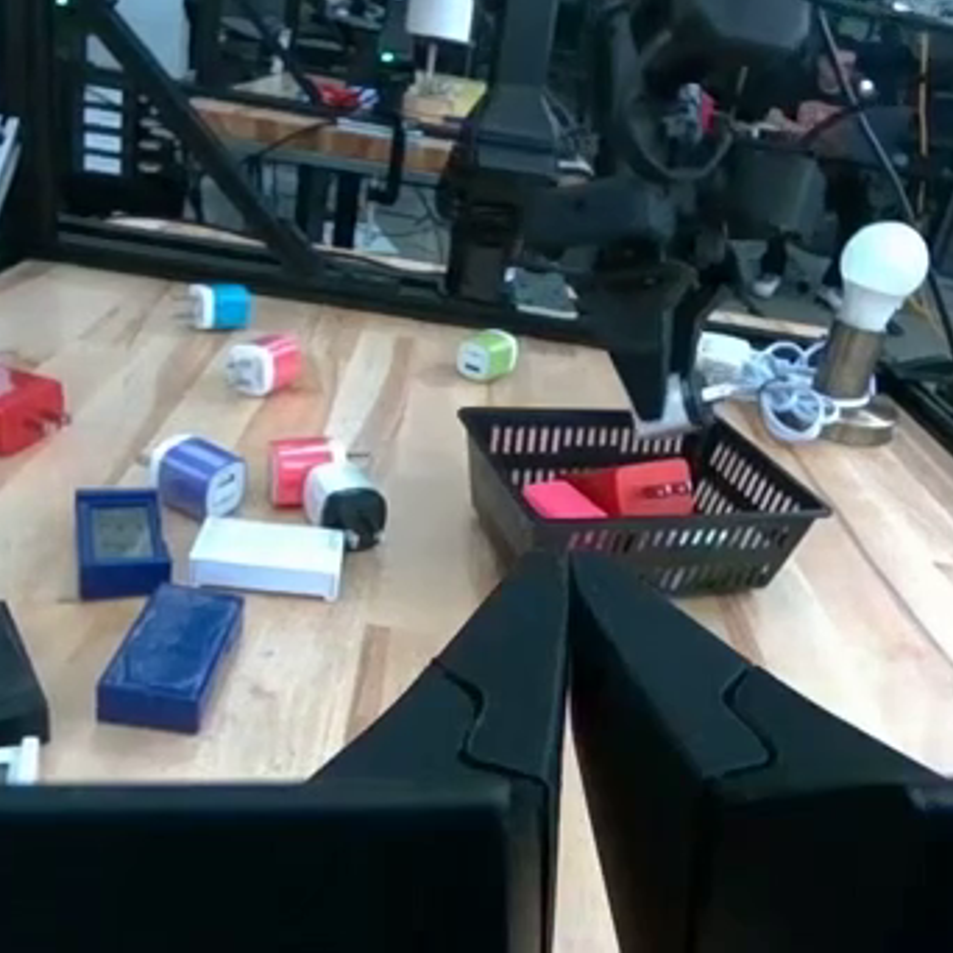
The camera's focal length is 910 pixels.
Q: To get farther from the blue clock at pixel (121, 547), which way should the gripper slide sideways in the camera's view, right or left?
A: Right
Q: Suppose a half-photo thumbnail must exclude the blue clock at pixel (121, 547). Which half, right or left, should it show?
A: Right
